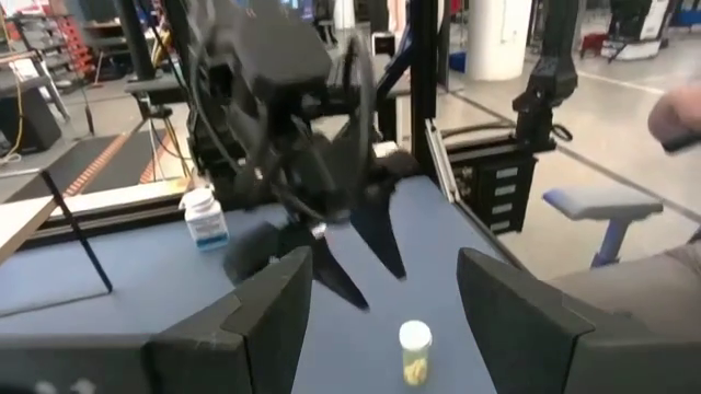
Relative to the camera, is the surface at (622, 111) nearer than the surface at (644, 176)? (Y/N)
N

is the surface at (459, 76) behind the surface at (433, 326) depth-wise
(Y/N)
Y

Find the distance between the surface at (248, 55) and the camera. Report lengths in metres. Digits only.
0.22

